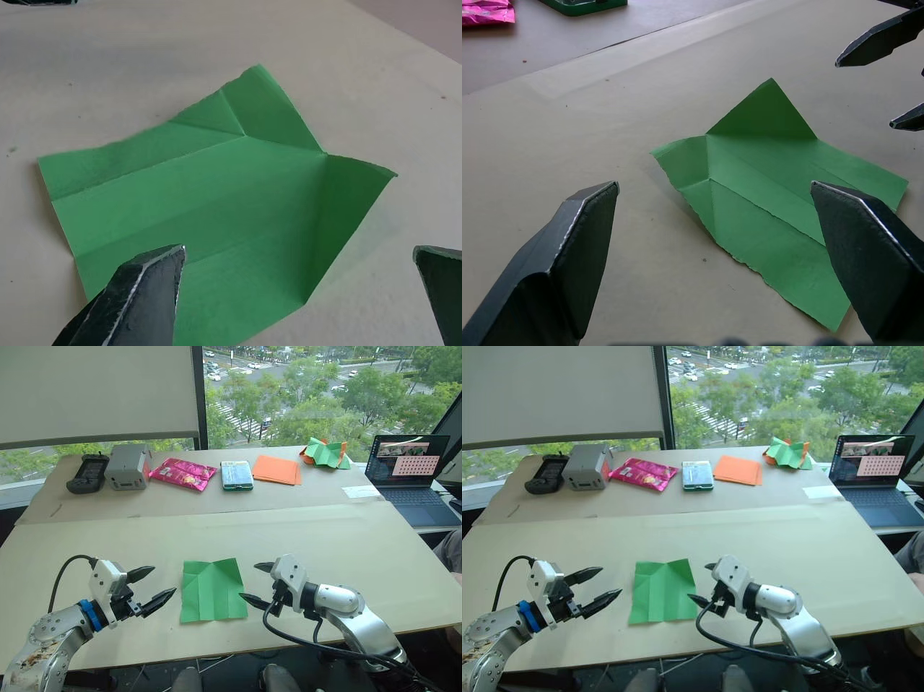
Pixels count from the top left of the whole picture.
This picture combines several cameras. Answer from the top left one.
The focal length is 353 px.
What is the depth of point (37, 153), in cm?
18.7
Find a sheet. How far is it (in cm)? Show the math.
Pixel: (208, 226)
Edges: (81, 279), (358, 161)
Size in the image = sqrt((358 - 81)^2 + (279 - 161)^2) = 301 px
Real size: about 14.3 cm
Distance from the camera = focal length * real size / size in the image = 353 * 14.3 / 301 = 16.8 cm
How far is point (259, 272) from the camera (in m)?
0.15
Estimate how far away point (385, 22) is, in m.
0.28
